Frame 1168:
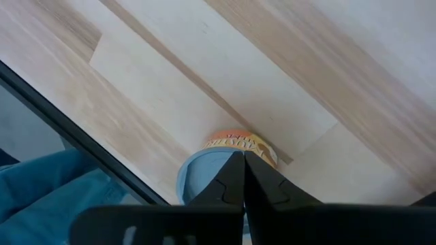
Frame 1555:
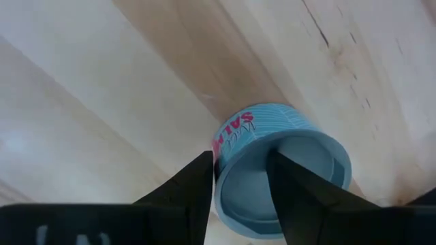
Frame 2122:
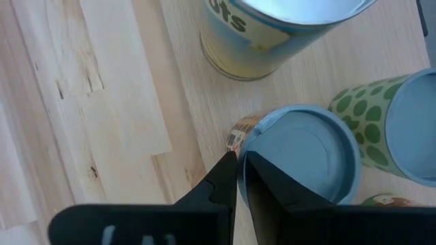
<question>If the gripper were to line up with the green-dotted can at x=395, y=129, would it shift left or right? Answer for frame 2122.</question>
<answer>Right.</answer>
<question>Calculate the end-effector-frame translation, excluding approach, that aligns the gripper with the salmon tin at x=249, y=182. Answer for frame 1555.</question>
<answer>Right by 0.4 centimetres and down by 1.0 centimetres.</answer>
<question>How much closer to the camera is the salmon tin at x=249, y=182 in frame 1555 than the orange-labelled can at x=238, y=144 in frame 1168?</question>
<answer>2.9 centimetres.</answer>
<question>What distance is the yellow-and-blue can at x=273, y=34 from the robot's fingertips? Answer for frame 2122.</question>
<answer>6.0 centimetres.</answer>
